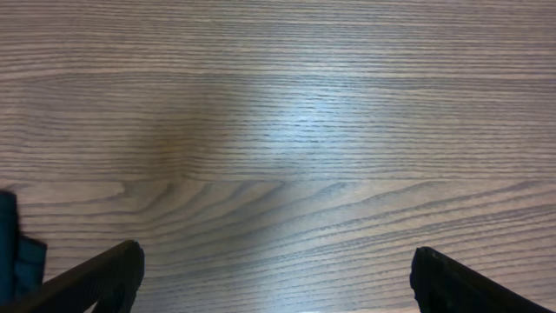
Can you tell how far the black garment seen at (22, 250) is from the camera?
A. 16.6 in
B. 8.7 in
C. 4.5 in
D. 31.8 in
B. 8.7 in
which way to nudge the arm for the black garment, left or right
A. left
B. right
A. left
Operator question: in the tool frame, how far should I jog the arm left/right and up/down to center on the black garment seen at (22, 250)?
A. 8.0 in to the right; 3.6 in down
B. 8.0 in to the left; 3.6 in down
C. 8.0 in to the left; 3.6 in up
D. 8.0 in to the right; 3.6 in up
B. 8.0 in to the left; 3.6 in down
